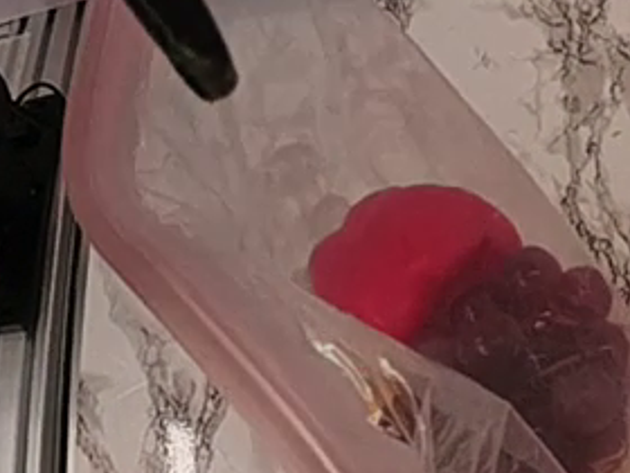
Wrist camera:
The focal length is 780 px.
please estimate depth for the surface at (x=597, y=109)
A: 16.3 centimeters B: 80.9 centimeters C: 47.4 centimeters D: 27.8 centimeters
C
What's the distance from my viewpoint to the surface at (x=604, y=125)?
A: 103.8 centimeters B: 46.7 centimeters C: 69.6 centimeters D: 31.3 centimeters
B
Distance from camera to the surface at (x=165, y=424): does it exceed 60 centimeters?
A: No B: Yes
A
